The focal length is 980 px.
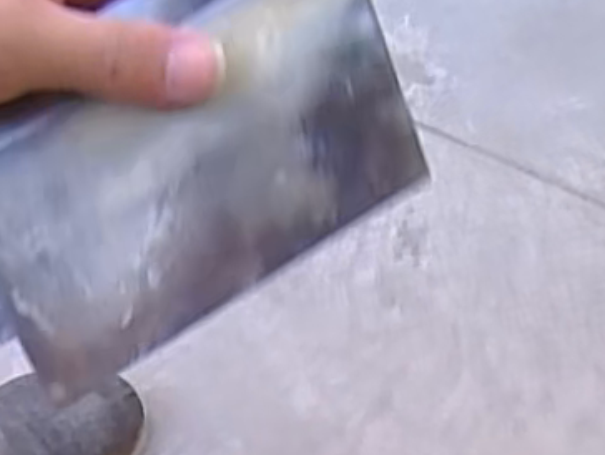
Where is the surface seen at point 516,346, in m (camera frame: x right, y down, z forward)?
(0.158, 0.088, 0.754)

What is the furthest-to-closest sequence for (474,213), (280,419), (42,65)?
(474,213) → (280,419) → (42,65)

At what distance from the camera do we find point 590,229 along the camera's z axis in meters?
0.799

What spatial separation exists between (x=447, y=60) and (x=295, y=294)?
10.06 inches

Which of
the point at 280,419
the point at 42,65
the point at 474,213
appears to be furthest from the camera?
the point at 474,213

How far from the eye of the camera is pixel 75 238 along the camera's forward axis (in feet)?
0.877

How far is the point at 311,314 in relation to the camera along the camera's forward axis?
2.452 feet

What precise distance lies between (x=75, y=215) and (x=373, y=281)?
0.509m

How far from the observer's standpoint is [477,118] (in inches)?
32.71

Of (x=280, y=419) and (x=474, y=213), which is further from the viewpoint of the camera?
(x=474, y=213)

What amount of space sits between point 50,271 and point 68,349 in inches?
0.87

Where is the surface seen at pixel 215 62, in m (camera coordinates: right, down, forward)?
(-0.023, -0.044, 0.258)

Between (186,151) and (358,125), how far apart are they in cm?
4.7

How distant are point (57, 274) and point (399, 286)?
516mm

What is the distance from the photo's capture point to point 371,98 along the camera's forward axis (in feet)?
0.870

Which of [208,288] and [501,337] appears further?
[501,337]

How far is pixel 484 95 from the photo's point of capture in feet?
2.759

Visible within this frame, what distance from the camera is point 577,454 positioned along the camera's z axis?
0.725 metres

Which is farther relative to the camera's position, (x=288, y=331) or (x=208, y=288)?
(x=288, y=331)

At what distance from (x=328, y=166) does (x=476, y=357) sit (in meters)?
0.511

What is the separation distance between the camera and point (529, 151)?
822mm

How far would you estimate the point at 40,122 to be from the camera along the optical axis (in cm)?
27.5

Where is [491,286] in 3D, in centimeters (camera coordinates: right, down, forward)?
(14.3, 4.4, 77.1)
